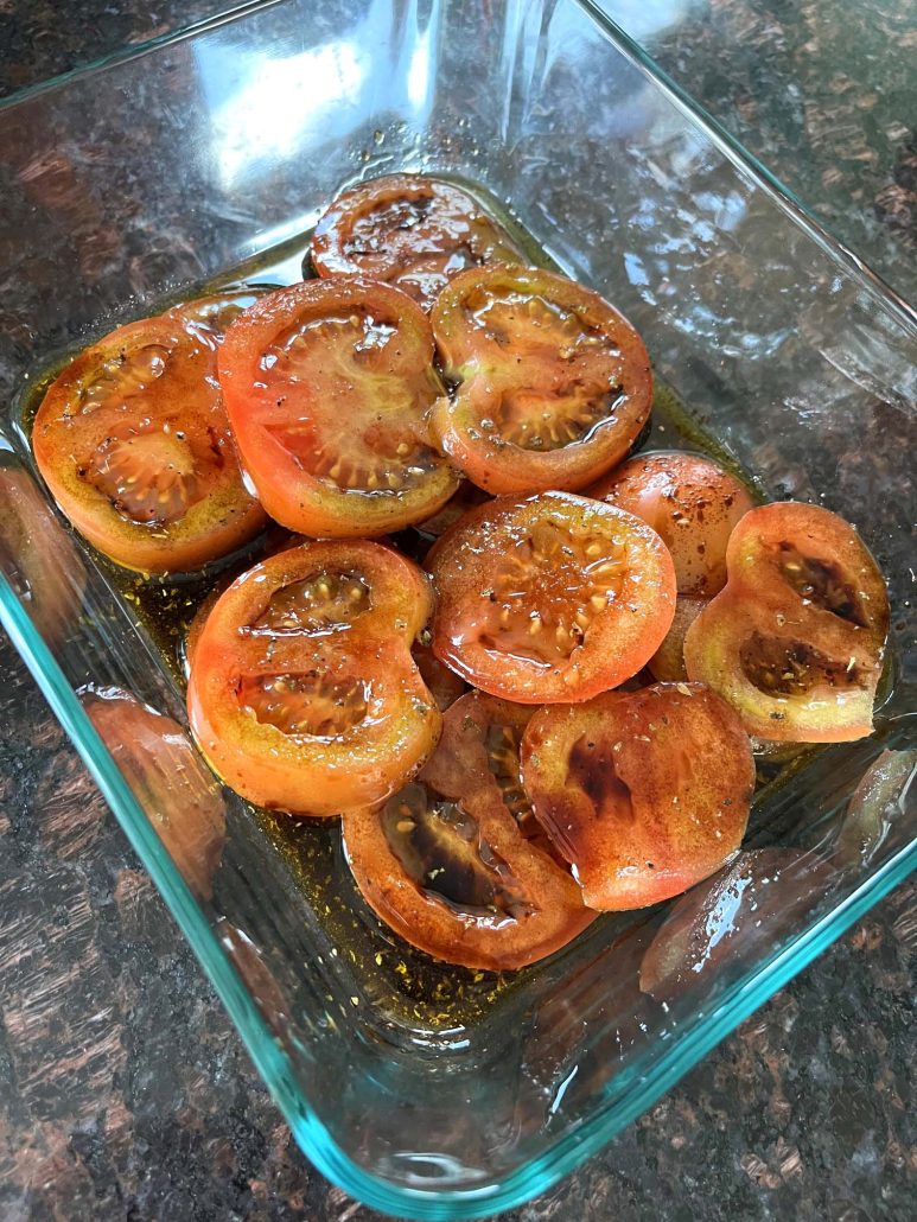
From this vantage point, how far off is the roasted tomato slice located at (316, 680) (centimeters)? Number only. 39.6
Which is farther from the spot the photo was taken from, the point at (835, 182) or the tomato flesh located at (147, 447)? point at (835, 182)
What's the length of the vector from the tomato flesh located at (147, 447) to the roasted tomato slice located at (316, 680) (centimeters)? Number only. 7.7
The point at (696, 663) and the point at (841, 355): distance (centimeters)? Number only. 10.1
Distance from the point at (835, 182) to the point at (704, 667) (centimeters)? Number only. 21.1
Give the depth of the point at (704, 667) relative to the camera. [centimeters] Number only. 42.0
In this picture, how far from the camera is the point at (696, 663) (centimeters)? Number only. 42.1
